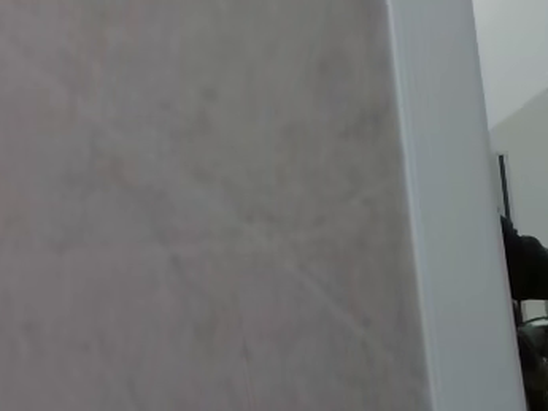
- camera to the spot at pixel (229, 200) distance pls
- ~24.3 inches
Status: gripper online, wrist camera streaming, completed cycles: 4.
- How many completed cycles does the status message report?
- The status message reports 4 completed cycles.
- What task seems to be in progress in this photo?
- No clear task is visible.
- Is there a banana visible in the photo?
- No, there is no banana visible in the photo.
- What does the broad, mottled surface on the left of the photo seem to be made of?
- It appears to be made of stone or a stone-effect material, although the blur makes this uncertain.
